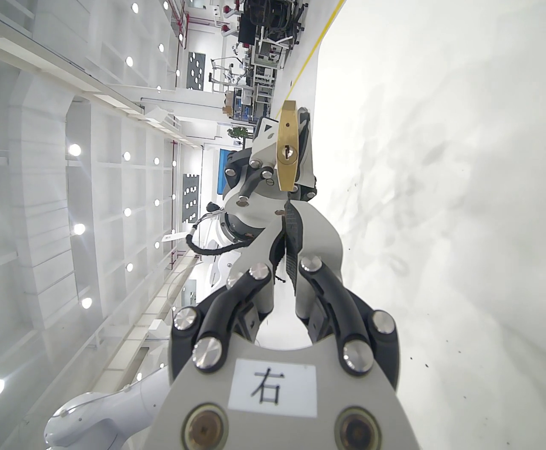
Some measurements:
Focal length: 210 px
The depth of the spot at (x=127, y=235) is 4.53 m.
For the spot at (x=166, y=214) versus the spot at (x=436, y=70), closer to the camera is the spot at (x=436, y=70).
Of the spot at (x=114, y=261) and the spot at (x=495, y=135), the more remote from the camera is the spot at (x=114, y=261).
The spot at (x=436, y=70) lies at a distance from the spot at (x=121, y=171) of about 5.34 m.
From the camera's viewpoint, the closer of the spot at (x=121, y=171) and the spot at (x=470, y=417) is the spot at (x=470, y=417).
The distance from the spot at (x=114, y=261) to the spot at (x=127, y=235) is 0.66 m.
